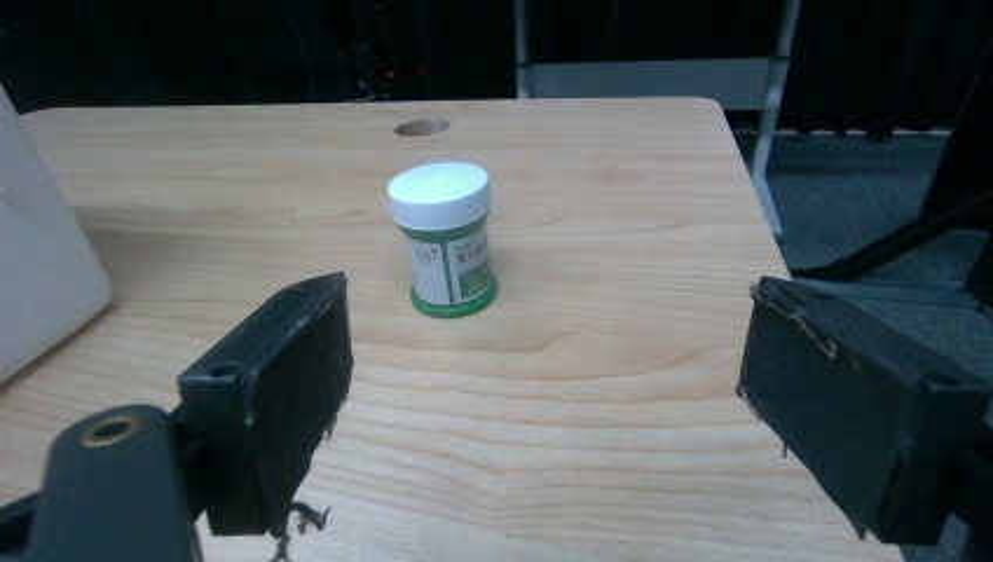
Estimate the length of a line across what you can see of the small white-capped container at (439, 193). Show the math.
Actual span ≈ 6.3 cm
Opposite edges: (436, 165), (455, 316)
Span in the image = √((455 - 436)² + (316 - 165)²) = 152 px
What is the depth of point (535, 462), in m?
0.154
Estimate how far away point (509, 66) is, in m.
1.802
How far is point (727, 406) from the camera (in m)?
0.166
